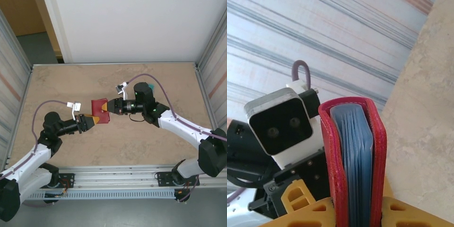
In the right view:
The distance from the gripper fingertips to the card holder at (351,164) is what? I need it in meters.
0.037
